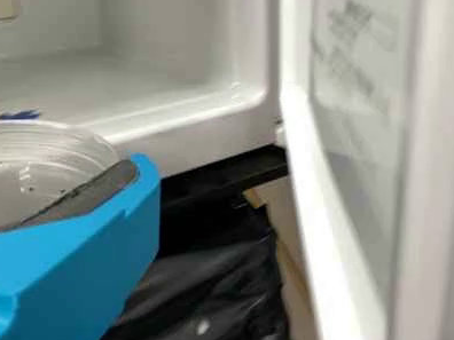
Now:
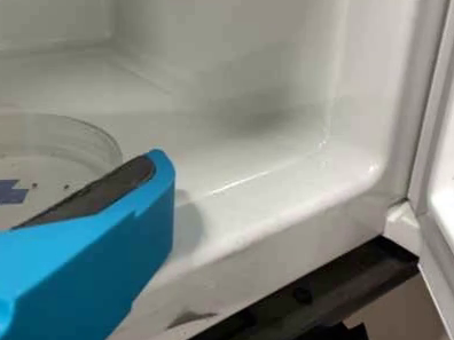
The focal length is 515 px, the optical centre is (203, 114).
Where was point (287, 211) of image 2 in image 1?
[197, 117]
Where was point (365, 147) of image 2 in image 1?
[254, 82]
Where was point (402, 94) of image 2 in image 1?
[269, 41]
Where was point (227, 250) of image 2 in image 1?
[154, 134]
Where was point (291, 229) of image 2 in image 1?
[199, 128]
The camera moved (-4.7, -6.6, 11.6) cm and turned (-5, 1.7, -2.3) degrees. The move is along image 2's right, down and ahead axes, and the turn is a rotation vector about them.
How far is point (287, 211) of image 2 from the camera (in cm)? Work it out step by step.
Match in image 1: (197, 117)
Lens distortion: small
Without the rotation = (197, 117) rotated by (5, -1.7, 2.3) degrees = (182, 71)
Shift in y = 71 − 211 = -140 px
Pixels from centre = 71 − 114 = -43 px
Depth = (focal length × move down − pixels from centre × move ahead) / shift = (515 × (-6.6) − (-43) × 11.6) / (-140) = (-3399 − (-498.8)) / (-140) = -2900.2 / (-140) = 20.7 cm
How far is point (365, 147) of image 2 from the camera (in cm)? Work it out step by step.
Match in image 1: (254, 82)
Lens distortion: small
Without the rotation = (254, 82) rotated by (5, -1.7, 2.3) degrees = (241, 38)
Shift in x = 241 − 365 = -124 px
Pixels from centre = 241 − 203 = 38 px
Depth = (focal length × move right − pixels from centre × move ahead) / shift = (515 × (-4.7) − 38 × 11.6) / (-124) = (-2420.5 − 440.8) / (-124) = -2861.3 / (-124) = 23.1 cm
